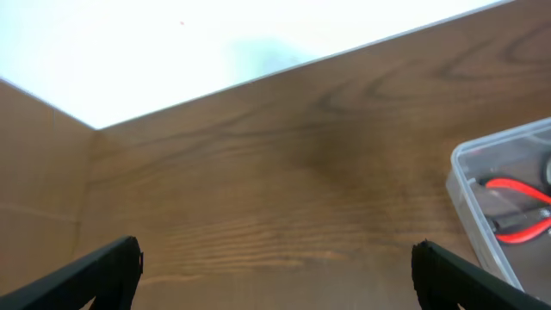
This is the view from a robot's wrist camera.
jaw tip to the red-handled pliers distance (m):
0.376
jaw tip to the container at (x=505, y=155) distance (m):
0.393
